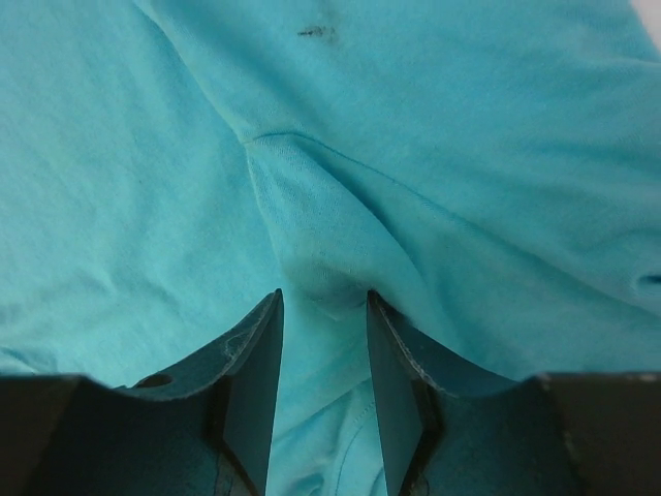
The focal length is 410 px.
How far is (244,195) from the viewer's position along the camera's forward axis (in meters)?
0.148

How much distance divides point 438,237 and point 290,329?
0.069 m

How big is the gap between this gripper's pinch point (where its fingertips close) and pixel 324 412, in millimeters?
59

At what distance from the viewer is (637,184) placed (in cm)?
11.7

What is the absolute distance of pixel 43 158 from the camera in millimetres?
162

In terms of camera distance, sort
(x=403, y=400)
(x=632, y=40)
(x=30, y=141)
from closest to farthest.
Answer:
(x=403, y=400), (x=632, y=40), (x=30, y=141)

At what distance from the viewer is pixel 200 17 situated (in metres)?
0.126

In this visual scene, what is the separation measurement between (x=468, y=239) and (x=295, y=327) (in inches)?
2.95

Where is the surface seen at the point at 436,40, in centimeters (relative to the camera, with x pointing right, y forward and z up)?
(3.0, 11.3, 5.9)

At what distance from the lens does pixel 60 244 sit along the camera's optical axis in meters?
0.177

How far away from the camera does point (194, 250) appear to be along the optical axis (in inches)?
6.38

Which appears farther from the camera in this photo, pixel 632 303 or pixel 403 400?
pixel 632 303

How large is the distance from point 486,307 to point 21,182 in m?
0.195

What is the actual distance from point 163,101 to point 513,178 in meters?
0.120

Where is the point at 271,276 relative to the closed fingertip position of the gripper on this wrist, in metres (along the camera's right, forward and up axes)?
(-0.021, 0.010, 0.010)

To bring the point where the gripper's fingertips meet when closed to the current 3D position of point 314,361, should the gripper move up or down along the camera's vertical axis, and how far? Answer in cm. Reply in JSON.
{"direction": "down", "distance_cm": 2.5}

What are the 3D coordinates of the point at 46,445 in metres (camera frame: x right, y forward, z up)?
(-0.022, 0.031, -0.015)

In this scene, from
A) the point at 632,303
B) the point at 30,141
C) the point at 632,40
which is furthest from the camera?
the point at 30,141

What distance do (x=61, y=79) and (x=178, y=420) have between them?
15.3 centimetres

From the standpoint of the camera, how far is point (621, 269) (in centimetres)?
12.5

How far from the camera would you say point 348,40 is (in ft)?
0.390

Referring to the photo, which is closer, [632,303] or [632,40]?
[632,40]

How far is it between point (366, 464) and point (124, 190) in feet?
0.513

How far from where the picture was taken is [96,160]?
0.515 feet

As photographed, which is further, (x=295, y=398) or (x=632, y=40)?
(x=295, y=398)

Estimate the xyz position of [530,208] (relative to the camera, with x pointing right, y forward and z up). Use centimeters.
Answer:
(6.4, 12.7, 1.3)

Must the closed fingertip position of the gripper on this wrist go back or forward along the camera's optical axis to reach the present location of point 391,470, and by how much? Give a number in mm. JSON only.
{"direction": "back", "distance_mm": 58}
